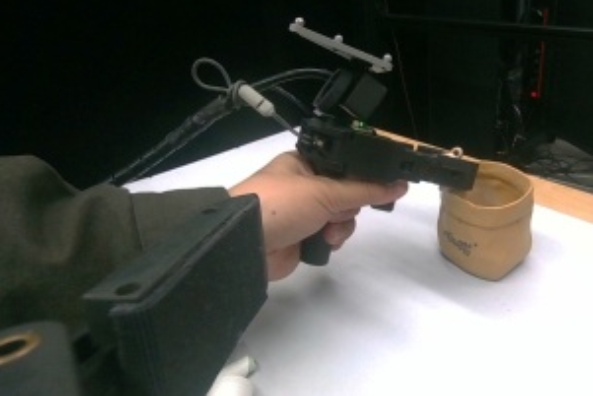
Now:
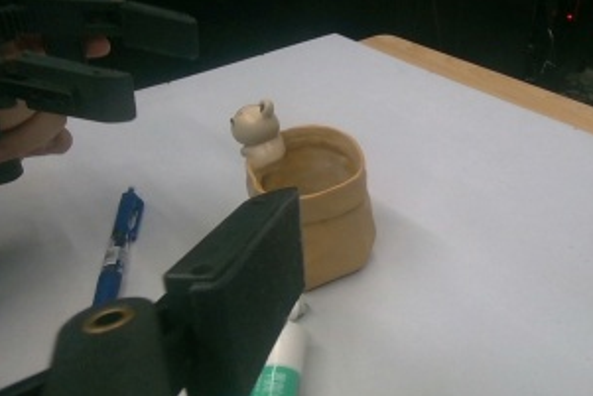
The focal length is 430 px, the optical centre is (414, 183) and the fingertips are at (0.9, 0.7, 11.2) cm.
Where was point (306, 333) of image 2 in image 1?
[254, 387]
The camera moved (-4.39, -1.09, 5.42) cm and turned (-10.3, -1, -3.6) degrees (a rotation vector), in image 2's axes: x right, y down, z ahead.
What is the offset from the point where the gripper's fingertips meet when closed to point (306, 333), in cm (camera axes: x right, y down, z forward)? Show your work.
In image 1: (254, 387)
Lens distortion: small
With the camera's turn undone = (254, 387) rotated by (10.3, 1, 3.6) degrees = (263, 289)
Shift in y = 289 - 333 = -44 px
Pixels from centre = 289 - 183 = 106 px
Depth = (focal length * move down - pixels from centre * move ahead) / shift = (430 * (-1.09) - 106 * 5.42) / (-44) = (-468.7 - 574.52) / (-44) = -1043.22 / (-44) = 23.7 cm
Right of the camera = (x - centre x) * depth / focal length = (306 - 414) * 23.7 / 430 = -6.0 cm
Down from the camera = (y - centre y) * depth / focal length = (333 - 183) * 23.7 / 430 = 8.3 cm
Offset = (right, down, depth) - fingertips = (-6.0, 8.3, 23.7) - (0.9, 0.7, 11.2) = (-6.9, 7.6, 12.5) cm
Between the fingers? no
